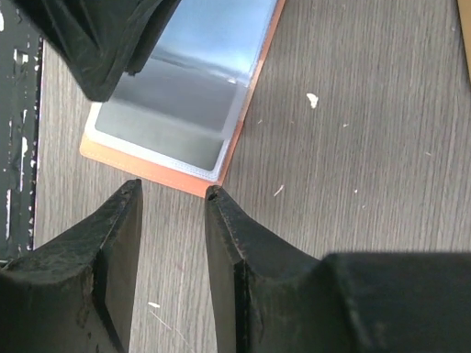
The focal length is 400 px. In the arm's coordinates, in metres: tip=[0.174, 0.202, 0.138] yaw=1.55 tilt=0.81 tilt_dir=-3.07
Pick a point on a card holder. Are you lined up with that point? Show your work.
Card holder: pixel (161, 133)
Going straight down, the gripper lands at: (190, 161)
Error right in the picture ≈ -0.020 m
Error up in the picture ≈ 0.019 m
Picture right, in the arm's axes = (cos(yaw), sin(yaw)) = (cos(1.55), sin(1.55)) = (0.021, 1.000)
Picture up, in the arm's axes = (-sin(yaw), cos(yaw)) = (-1.000, 0.021)
Move = error right · picture right + error up · picture up = -0.020 · (0.021, 1.000) + 0.019 · (-1.000, 0.021) = (-0.019, -0.020) m
Goal = tip + move = (0.174, 0.202) + (-0.019, -0.020) = (0.155, 0.182) m
Distance to move = √((-0.019)² + (-0.020)²) = 0.028 m
Lined up (within 0.02 m)? 0.028 ≥ 0.02, so no
